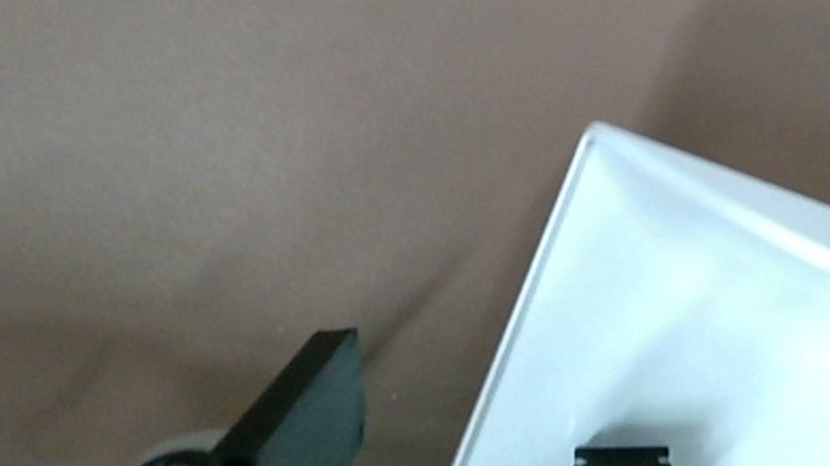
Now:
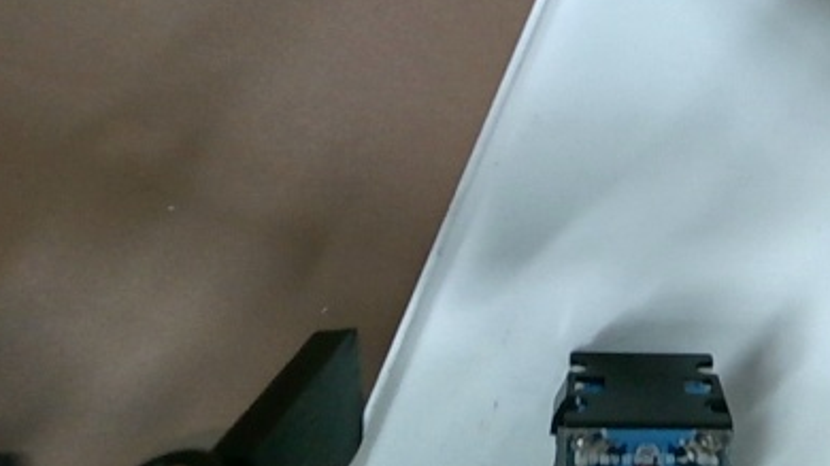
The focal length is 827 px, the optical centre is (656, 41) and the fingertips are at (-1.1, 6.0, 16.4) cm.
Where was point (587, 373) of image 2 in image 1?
[586, 465]
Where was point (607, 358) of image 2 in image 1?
[599, 453]
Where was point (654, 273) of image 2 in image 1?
[629, 395]
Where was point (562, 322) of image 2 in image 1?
[569, 428]
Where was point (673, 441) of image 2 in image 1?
out of view
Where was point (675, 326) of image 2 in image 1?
[644, 430]
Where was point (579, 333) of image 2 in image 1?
[581, 435]
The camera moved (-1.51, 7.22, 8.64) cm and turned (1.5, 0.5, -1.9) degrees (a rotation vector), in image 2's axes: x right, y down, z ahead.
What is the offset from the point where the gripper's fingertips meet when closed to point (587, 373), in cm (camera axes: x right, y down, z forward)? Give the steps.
Same point in image 1: (586, 465)
Lens distortion: small
Without the rotation = (586, 465) rotated by (-1.5, -0.5, 1.9) degrees = (563, 490)
Disparity in y = 490 - 373 = 117 px
Pixels from centre = 490 - 41 = 449 px
Depth = (focal length * move down - pixels from centre * move ahead) / disparity = (827 * 7.22 - 449 * 8.64) / 117 = (5970.94 - 3879.36) / 117 = 2091.58 / 117 = 17.9 cm
Right of the camera = (x - centre x) * depth / focal length = (587 - 656) * 17.9 / 827 = -1.5 cm
Down from the camera = (y - centre y) * depth / focal length = (373 - 41) * 17.9 / 827 = 7.2 cm
Offset = (right, down, depth) - fingertips = (-1.5, 7.2, 17.9) - (-1.1, 6.0, 16.4) = (-0.4, 1.2, 1.5) cm
Between the fingers? maybe
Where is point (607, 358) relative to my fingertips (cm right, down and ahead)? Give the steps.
Same point in image 1: (599, 453)
Lens distortion: small
Without the rotation = (599, 453) rotated by (-1.5, -0.5, 1.9) degrees = (577, 478)
Disparity in y = 478 - 358 = 120 px
Pixels from centre = 478 - 41 = 437 px
Depth = (focal length * move down - pixels from centre * move ahead) / disparity = (827 * 7.22 - 437 * 8.64) / 120 = (5970.94 - 3775.68) / 120 = 2195.26 / 120 = 18.3 cm
Right of the camera = (x - centre x) * depth / focal length = (607 - 656) * 18.3 / 827 = -1.1 cm
Down from the camera = (y - centre y) * depth / focal length = (358 - 41) * 18.3 / 827 = 7.0 cm
Offset = (right, down, depth) - fingertips = (-1.1, 7.0, 18.3) - (-1.1, 6.0, 16.4) = (0.0, 1.0, 1.9) cm
Between the fingers? no
